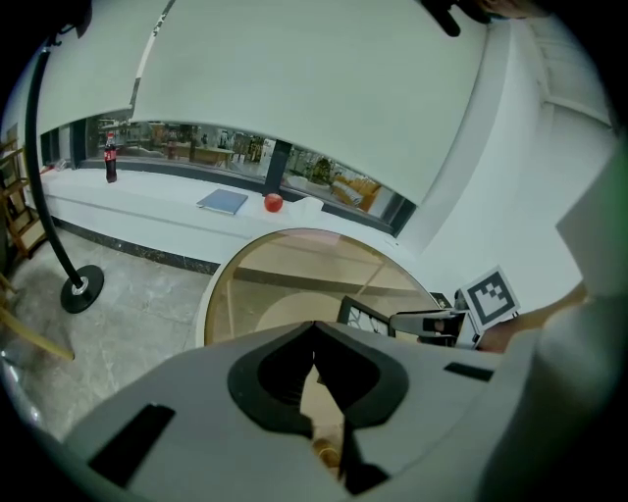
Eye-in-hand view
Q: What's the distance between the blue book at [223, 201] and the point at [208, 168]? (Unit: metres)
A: 0.352 m
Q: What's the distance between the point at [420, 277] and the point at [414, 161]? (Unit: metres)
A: 0.833 m
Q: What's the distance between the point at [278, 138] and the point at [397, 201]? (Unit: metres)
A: 0.948 m
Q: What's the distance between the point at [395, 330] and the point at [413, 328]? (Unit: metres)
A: 0.040 m
